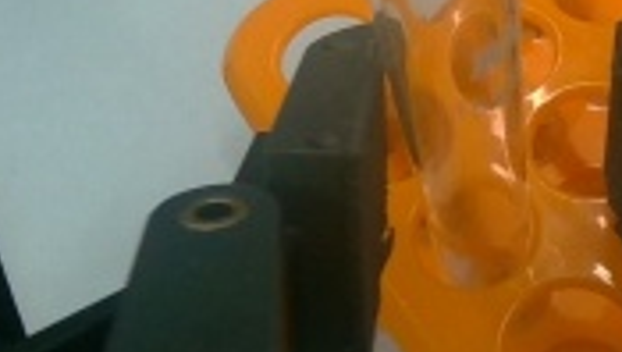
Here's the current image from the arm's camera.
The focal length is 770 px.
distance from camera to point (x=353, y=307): 8 centimetres.
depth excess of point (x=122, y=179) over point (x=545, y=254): 9 centimetres.
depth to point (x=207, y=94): 21 centimetres.
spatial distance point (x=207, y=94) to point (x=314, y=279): 14 centimetres.
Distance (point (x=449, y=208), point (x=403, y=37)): 3 centimetres.
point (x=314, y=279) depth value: 8 centimetres.
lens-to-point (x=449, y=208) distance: 10 centimetres.
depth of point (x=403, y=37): 7 centimetres.
